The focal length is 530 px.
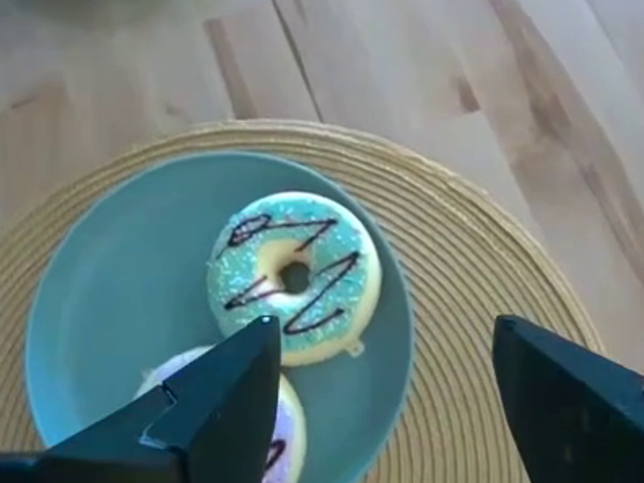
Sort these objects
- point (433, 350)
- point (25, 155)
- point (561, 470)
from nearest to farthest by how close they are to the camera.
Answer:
point (561, 470), point (433, 350), point (25, 155)

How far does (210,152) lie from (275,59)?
2.98 inches

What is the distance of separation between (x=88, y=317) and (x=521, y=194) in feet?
0.77

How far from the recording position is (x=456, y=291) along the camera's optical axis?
0.27 m

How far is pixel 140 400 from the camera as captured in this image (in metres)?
0.07

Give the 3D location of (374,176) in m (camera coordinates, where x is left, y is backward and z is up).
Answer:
(-0.029, -0.288, 0.035)

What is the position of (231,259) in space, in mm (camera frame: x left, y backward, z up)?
(42, -249, -8)

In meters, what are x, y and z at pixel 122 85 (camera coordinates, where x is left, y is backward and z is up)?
(0.114, -0.312, 0.090)

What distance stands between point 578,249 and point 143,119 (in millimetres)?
249

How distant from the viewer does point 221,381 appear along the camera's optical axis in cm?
7.5

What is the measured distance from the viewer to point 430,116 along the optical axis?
29.8 centimetres

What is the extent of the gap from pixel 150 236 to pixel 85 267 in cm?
3.5

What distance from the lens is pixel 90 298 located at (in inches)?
10.77

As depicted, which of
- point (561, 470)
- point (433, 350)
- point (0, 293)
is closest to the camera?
point (561, 470)

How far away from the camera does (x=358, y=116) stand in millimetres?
300

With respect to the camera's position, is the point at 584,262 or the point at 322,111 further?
the point at 322,111

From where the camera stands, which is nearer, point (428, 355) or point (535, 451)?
point (535, 451)

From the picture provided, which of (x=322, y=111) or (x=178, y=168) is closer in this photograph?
(x=178, y=168)

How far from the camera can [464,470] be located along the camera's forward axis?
0.25m

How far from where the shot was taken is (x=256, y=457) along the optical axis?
0.09 meters

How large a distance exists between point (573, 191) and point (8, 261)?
0.999 feet

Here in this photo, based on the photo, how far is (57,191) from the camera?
294 mm

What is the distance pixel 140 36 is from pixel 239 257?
161mm
